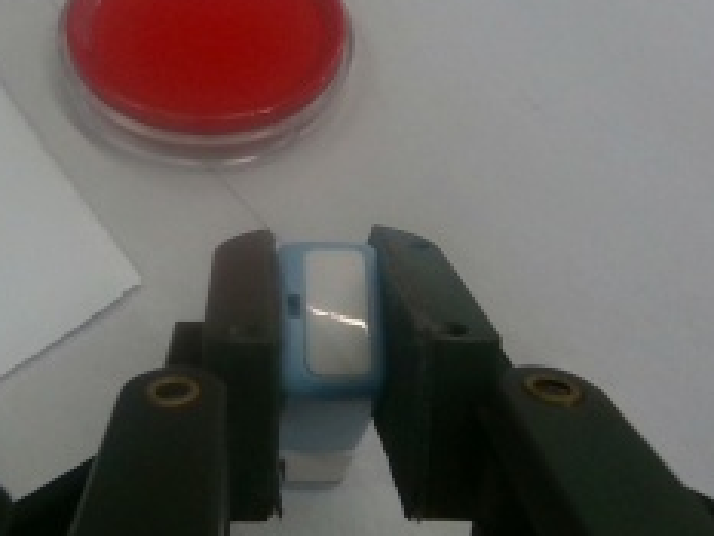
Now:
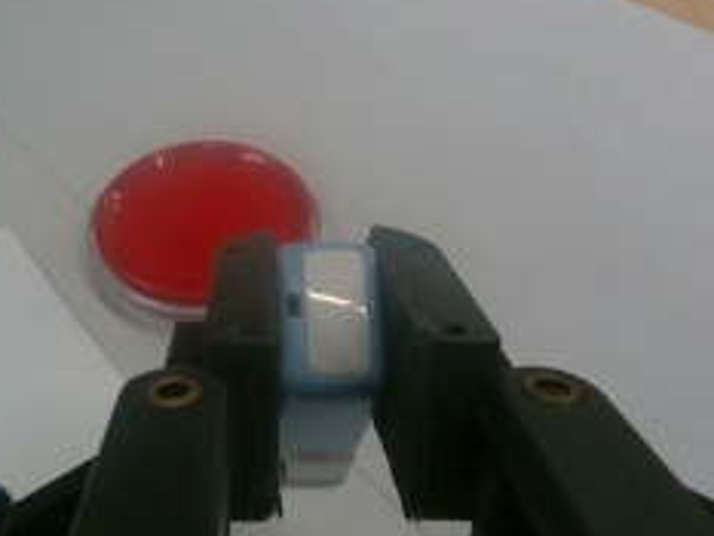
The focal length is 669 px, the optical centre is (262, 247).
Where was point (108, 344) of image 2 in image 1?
[78, 172]
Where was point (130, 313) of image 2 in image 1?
[109, 141]
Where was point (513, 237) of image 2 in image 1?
[585, 84]
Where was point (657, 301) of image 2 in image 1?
out of view
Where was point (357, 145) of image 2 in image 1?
out of view
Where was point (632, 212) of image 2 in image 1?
out of view
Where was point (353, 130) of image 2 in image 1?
out of view
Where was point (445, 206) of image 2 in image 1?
[505, 40]
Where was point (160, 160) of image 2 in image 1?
out of view
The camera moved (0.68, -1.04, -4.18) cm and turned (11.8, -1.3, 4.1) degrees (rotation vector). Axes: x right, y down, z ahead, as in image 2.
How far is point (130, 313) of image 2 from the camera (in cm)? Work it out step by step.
Match in image 1: (109, 141)
Lens distortion: small
With the camera's turn undone = (109, 141) rotated by (-11.8, 1.3, -4.1) degrees = (124, 290)
Disparity in y = 290 - 313 = -23 px
Pixels from centre = 290 - 247 = 43 px
Depth = (focal length × move down - pixels from centre × move ahead) / disparity = (669 × (-1.04) - 43 × (-4.18)) / (-23) = (-695.76 - (-179.74)) / (-23) = -516.02 / (-23) = 22.4 cm
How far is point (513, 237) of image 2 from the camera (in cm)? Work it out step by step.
Match in image 1: (585, 84)
Lens distortion: small
With the camera's turn undone = (585, 84) rotated by (-11.8, 1.3, -4.1) degrees = (586, 201)
Disparity in x = 586 - 513 = 73 px
Pixels from centre = 586 - 262 = 324 px
Depth = (focal length × move right - pixels from centre × move ahead) / disparity = (669 × 0.68 - 324 × (-4.18)) / 73 = (454.92 - (-1354.32)) / 73 = 1809.24 / 73 = 24.8 cm
